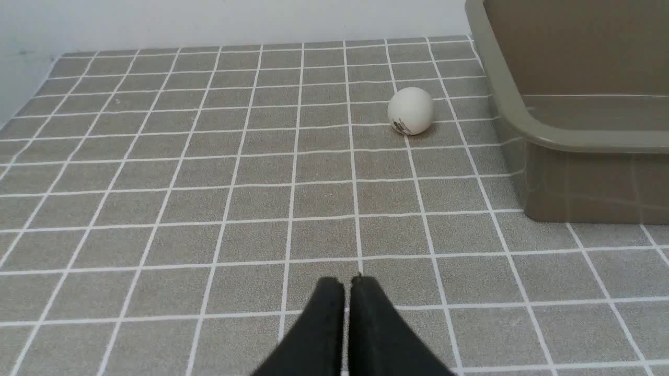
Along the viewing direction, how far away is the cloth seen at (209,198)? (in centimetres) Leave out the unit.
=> 34.8
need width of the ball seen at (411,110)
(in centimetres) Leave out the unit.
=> 4.0
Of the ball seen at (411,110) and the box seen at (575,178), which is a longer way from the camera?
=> ball
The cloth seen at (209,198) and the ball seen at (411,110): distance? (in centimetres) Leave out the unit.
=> 18.0
